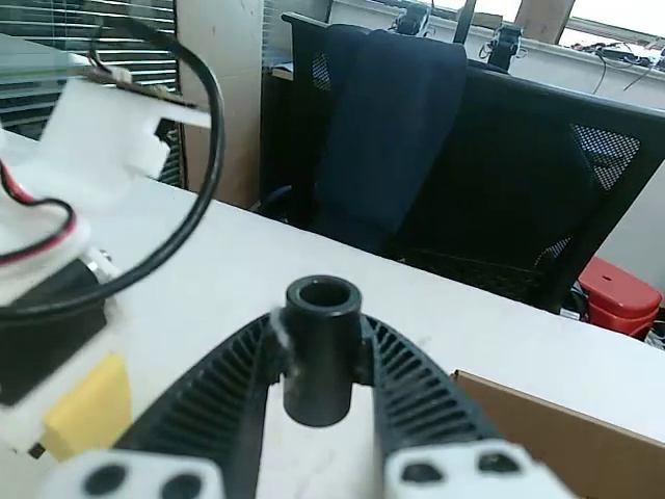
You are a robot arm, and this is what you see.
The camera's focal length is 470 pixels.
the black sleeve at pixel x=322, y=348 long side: 4 centimetres.
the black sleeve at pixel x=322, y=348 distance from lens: 12 centimetres.
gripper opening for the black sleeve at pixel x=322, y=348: 2 centimetres.
